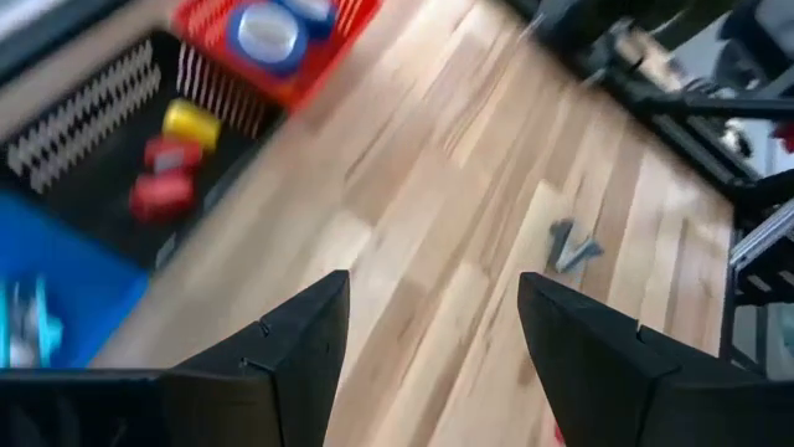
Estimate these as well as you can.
- the black basket located at (72, 154) fingertip range (millimetres): 294
- the blue basket located at (97, 283) forward distance from tips along the gripper's axis (millimetres): 141
- the blue basket located at (97, 283) L-R distance from jaws (millimetres; count right as positive): -214
